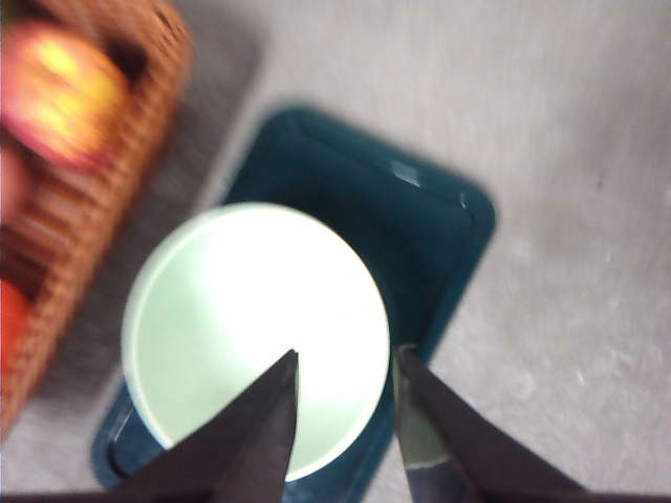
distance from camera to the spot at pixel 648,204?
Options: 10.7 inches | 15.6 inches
10.7 inches
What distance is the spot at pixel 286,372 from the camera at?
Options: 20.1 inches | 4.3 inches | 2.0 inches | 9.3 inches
4.3 inches
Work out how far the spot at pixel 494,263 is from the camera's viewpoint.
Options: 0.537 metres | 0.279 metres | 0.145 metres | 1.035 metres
0.279 metres
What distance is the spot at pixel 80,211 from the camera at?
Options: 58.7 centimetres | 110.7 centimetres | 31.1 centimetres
31.1 centimetres
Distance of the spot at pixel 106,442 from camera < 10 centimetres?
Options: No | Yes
No
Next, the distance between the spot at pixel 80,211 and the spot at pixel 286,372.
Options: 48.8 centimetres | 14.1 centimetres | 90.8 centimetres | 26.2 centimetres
26.2 centimetres
